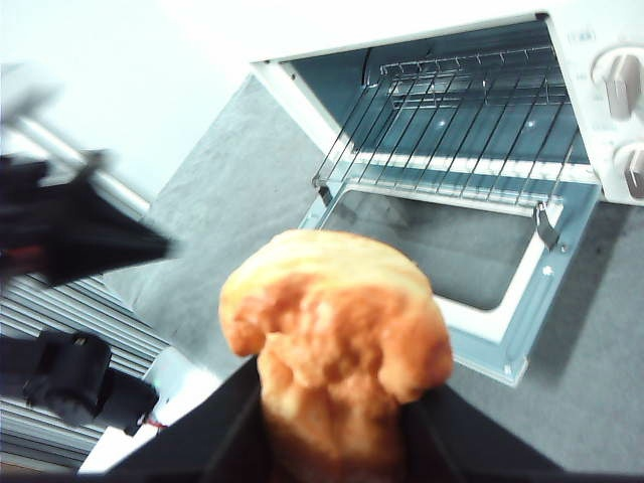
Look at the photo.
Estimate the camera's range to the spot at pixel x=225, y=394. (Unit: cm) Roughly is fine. Looks like 9 cm.
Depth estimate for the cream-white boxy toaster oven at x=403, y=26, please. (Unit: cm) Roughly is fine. I'd estimate 30 cm.
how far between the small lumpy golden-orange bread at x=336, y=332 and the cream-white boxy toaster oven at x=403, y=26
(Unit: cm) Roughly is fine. Looks like 28 cm.
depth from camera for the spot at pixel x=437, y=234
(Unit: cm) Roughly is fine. About 46 cm.
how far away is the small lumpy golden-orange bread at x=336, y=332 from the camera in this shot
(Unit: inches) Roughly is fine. Estimated at 3 in.
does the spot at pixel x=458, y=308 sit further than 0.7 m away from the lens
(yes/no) No.
